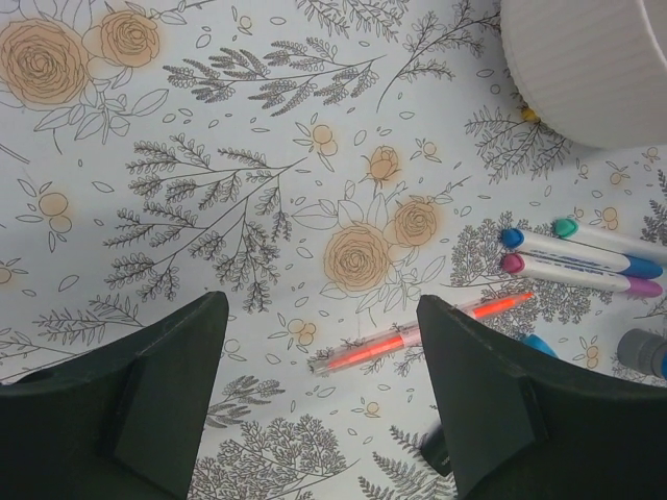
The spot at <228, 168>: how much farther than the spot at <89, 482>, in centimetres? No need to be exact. 14 centimetres
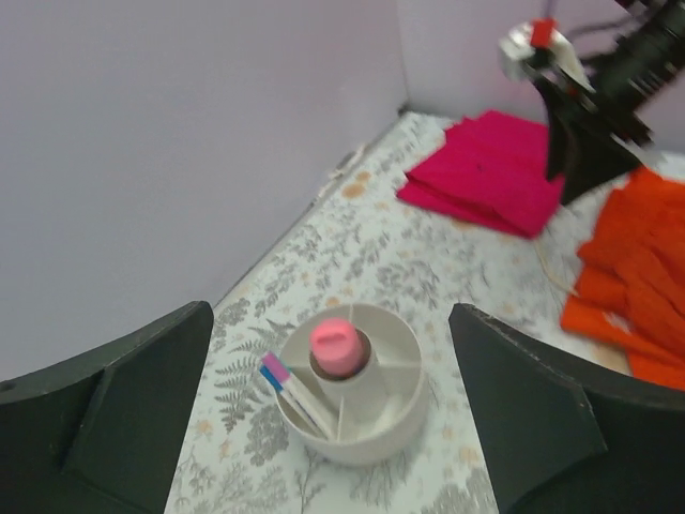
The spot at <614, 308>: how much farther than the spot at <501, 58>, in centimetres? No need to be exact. 10 centimetres
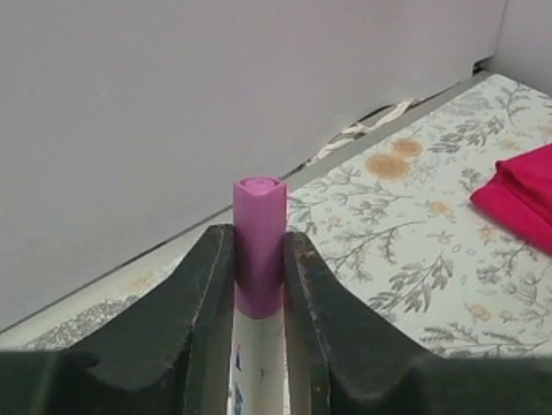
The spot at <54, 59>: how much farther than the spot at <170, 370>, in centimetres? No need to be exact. 31 centimetres
